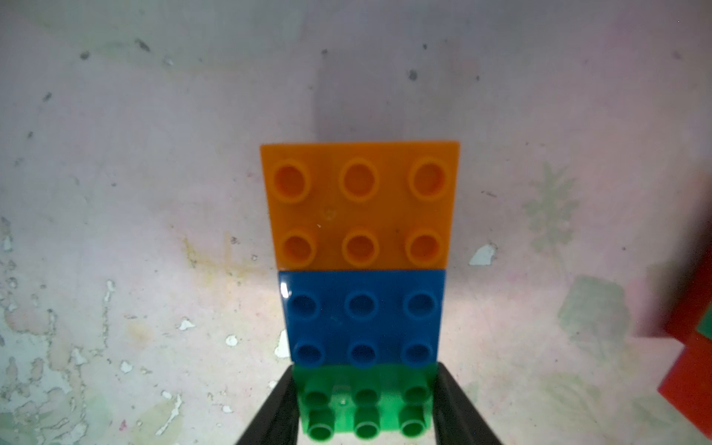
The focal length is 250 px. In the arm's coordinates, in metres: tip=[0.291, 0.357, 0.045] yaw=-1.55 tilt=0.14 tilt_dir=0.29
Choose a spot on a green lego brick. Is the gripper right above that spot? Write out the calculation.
Green lego brick: pixel (364, 402)
Where the gripper would land: (360, 373)
Gap right in the picture ≈ 0.001 m
Gap up in the picture ≈ 0.005 m, ignoring height (the point only appears below the landing spot because of the viewpoint)
Picture right, in the arm's axes = (cos(yaw), sin(yaw)) = (cos(-1.55), sin(-1.55)) = (0.021, -1.000)
Picture up, in the arm's axes = (-sin(yaw), cos(yaw)) = (1.000, 0.021)
Move = gap right × picture right + gap up × picture up = 0.001 × (0.021, -1.000) + 0.005 × (1.000, 0.021) = (0.005, -0.001) m
Target = tip + move = (0.291, 0.357) + (0.005, -0.001) = (0.296, 0.356) m
Distance to move = √(0.005² + (-0.001)²) = 0.005 m
Lined up (within 0.02 m)? 0.005 < 0.02, so yes
